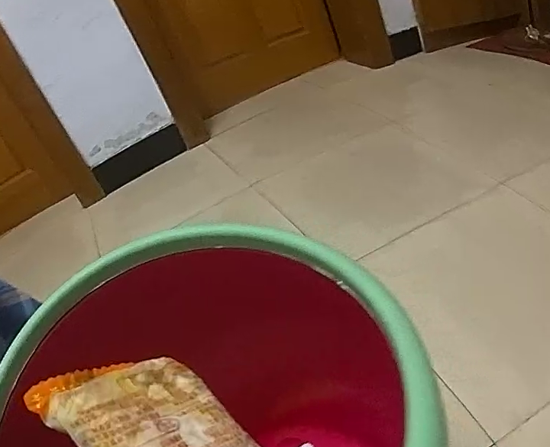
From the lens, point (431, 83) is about 1.72 m away.
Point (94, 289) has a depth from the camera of 0.26 m.
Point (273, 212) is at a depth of 1.27 m.
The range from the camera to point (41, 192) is 1.80 m.
